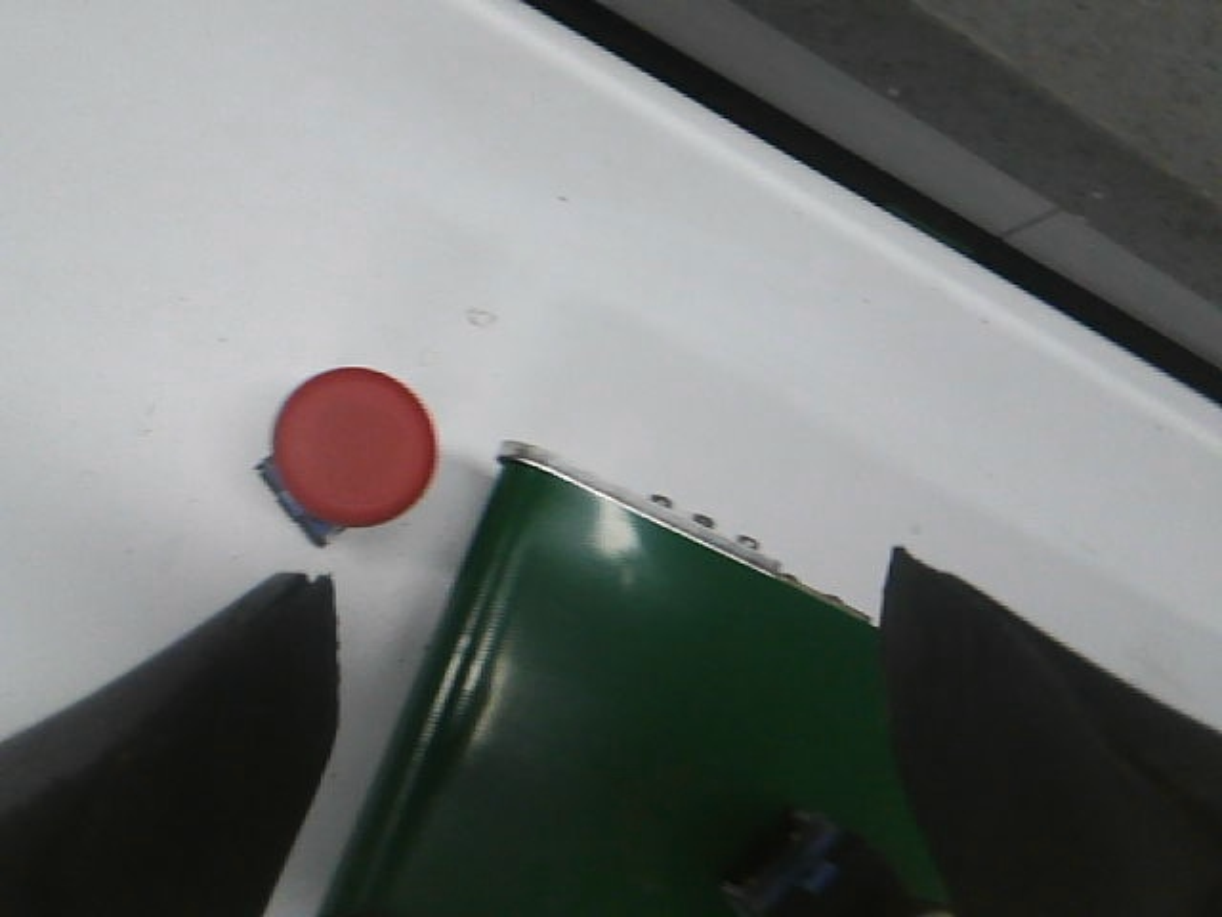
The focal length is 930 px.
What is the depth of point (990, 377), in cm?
38.5
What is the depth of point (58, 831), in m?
0.062
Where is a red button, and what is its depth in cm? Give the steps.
Location: (354, 440)
Opposite edges: (296, 388), (411, 503)
Apparent span = √((411 − 296)² + (503 − 388)²) = 163 px
Real span ≈ 3.9 cm
Distance from the camera = focal length × real span / apparent span = 930 × 3.9 / 163 = 22.3 cm
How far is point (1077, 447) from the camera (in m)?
0.394
